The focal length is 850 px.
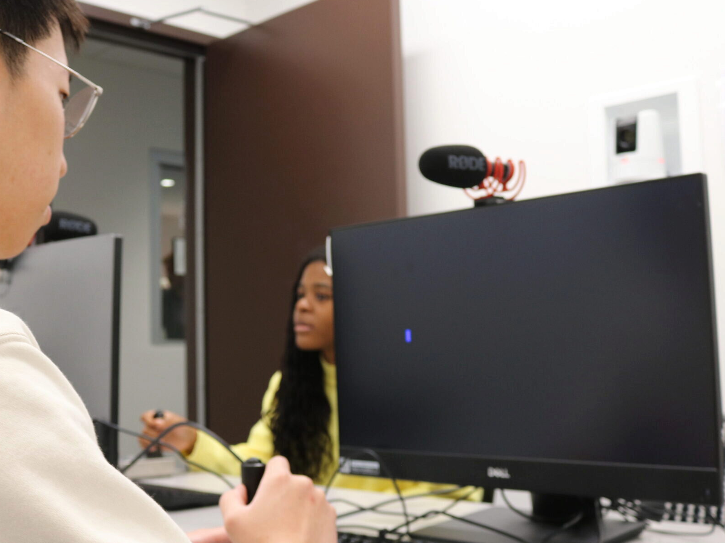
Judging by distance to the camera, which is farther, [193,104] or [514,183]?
[193,104]

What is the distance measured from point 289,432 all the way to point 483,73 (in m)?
1.42

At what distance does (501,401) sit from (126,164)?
4.15 metres

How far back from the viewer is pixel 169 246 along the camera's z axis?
4.90 metres

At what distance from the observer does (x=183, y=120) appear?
397 centimetres

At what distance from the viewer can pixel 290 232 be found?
10.5 feet

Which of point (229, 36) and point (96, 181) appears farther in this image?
point (96, 181)

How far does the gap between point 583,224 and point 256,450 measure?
135cm

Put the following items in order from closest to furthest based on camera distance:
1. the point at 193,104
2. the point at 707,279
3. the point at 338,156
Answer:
the point at 707,279, the point at 338,156, the point at 193,104

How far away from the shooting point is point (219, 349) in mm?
3503

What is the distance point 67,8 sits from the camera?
790 mm

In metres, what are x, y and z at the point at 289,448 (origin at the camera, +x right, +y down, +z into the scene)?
(-0.19, 0.46, 2.18)

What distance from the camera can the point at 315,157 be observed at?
10.4 ft

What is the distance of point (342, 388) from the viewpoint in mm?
1311

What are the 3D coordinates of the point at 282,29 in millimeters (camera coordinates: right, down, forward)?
(-313, -940, 3297)

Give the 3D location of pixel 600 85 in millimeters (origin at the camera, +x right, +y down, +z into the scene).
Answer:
(722, -567, 2630)

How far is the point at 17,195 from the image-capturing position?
702 mm

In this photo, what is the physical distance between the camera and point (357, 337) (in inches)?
51.1

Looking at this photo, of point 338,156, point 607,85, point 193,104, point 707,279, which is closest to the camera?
point 707,279

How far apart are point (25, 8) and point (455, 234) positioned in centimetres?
66

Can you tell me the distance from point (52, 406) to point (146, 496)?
9 cm

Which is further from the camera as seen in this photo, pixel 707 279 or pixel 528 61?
pixel 528 61

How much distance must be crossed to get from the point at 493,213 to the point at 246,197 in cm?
235
